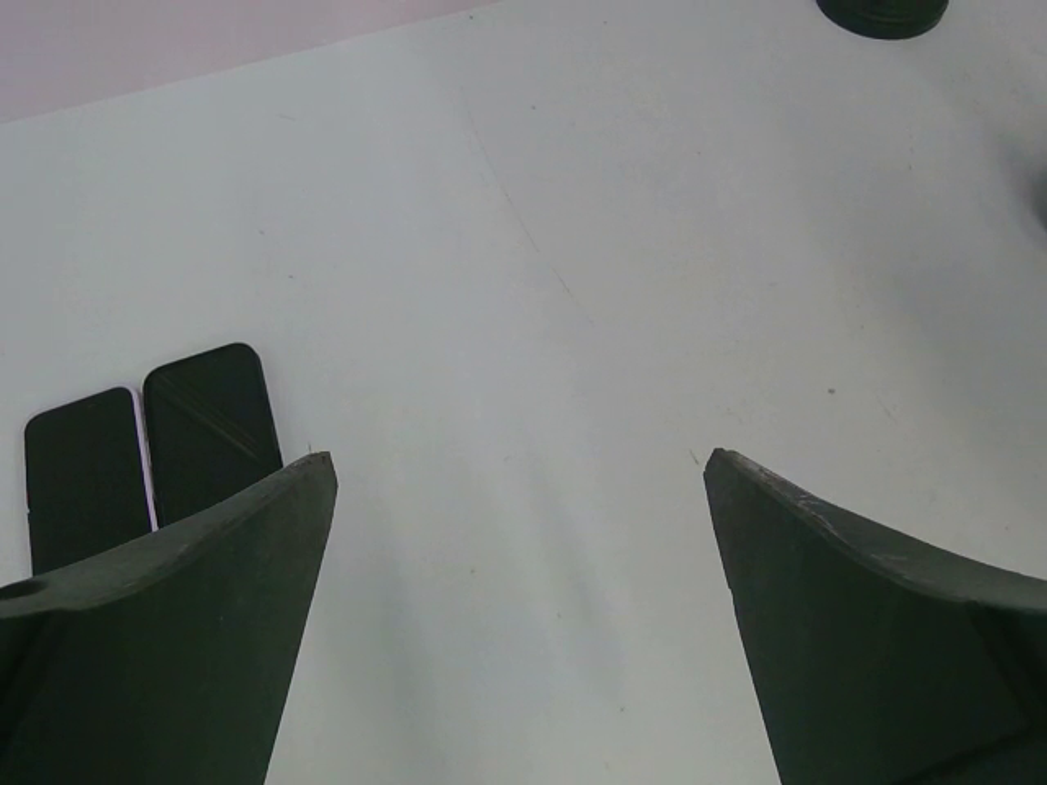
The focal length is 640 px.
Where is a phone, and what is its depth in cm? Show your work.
Position in the image: (208, 416)
Opposite edges: (149, 445), (272, 418)
Size in pixels = sqrt((272 - 149)**2 + (445 - 418)**2) = 126 px
True size ~ 7.7 cm
Depth = focal length * true size / size in pixels = 640 * 7.7 / 126 = 39.1 cm
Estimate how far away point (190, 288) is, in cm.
46.9
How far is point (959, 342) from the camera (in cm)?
44.1
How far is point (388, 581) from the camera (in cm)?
37.3
